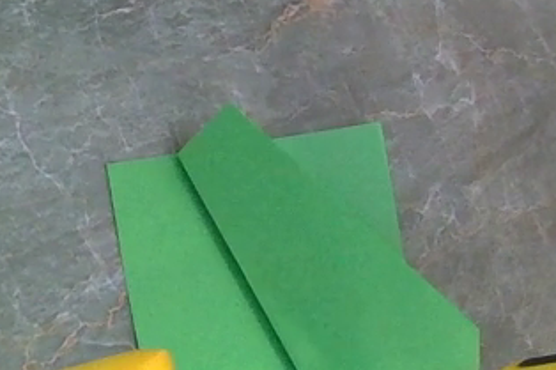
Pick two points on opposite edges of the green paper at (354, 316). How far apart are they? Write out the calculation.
Real size ≈ 4.4 cm
Endpoints: (287, 354), (422, 280)
Apparent size = √((422 - 287)² + (354 - 280)²) = 154 px
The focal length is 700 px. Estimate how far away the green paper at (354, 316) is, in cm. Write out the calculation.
Distance = focal length × real size / apparent size = 700 × 4.4 / 154 = 20.0 cm
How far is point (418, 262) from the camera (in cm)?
24.9
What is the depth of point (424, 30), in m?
0.27
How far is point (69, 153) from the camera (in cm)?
16.4
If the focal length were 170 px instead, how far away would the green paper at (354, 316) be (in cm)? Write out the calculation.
Distance = focal length × real size / apparent size = 170 × 4.4 / 154 = 4.9 cm
